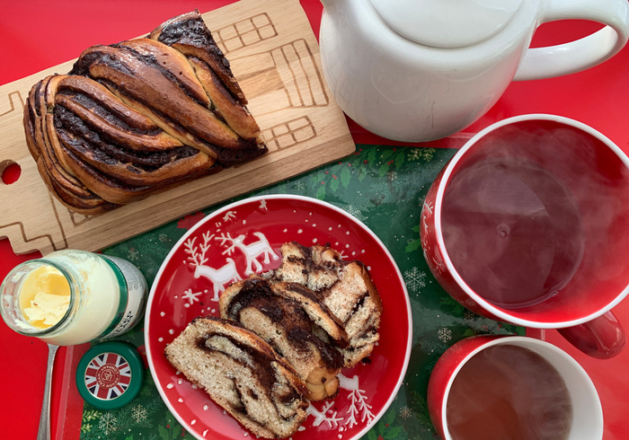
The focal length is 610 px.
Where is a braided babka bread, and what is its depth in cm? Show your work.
Location: (139, 118)
Endpoints: (31, 154), (236, 85)
Apparent span = sqrt((236 - 31)^2 + (154 - 85)^2) = 216 px
Actual span ≈ 16.0 cm
Depth = focal length * actual span / apparent span = 610 * 16.0 / 216 = 45.2 cm
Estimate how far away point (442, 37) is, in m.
0.340
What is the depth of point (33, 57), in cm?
53.3
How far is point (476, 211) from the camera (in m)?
0.443
